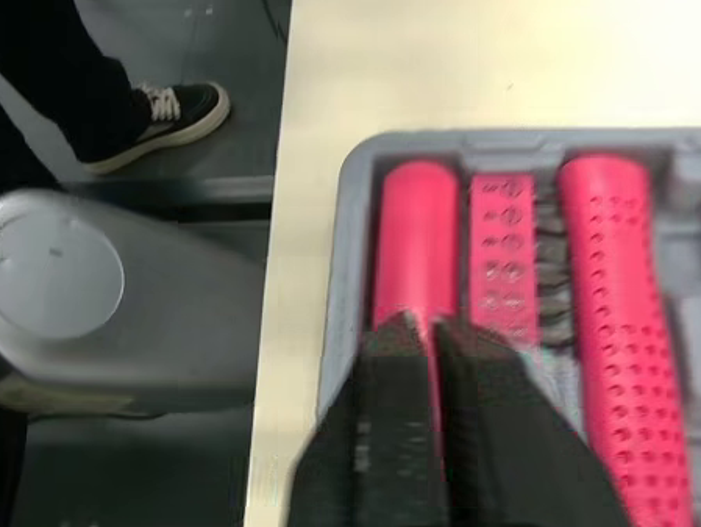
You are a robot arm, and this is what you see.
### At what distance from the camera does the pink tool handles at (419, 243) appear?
about 14.9 cm

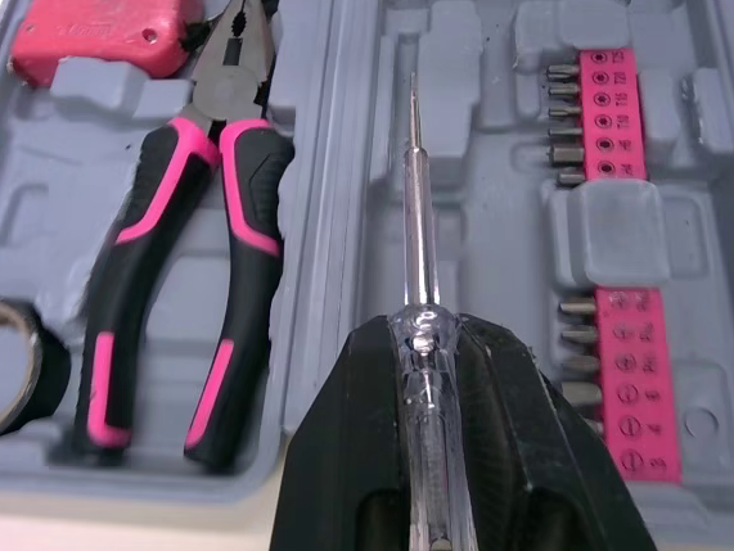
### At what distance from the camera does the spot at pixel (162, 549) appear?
about 13.1 cm

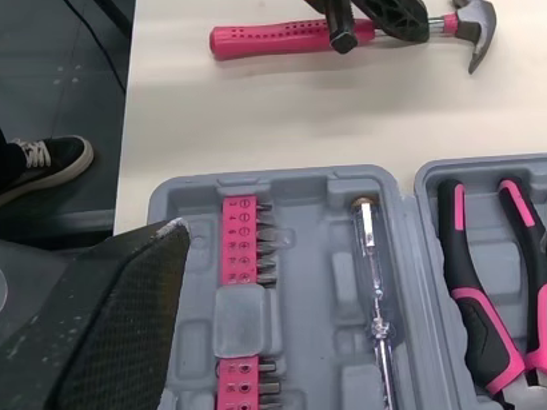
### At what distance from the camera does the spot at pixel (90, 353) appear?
about 6.3 cm

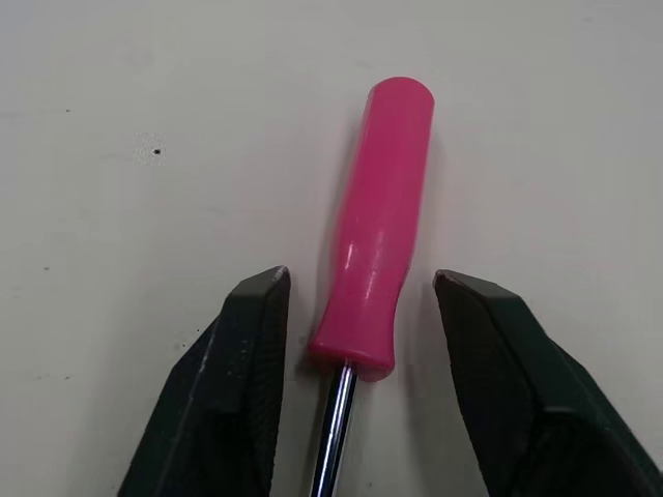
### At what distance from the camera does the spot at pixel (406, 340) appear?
about 10.3 cm

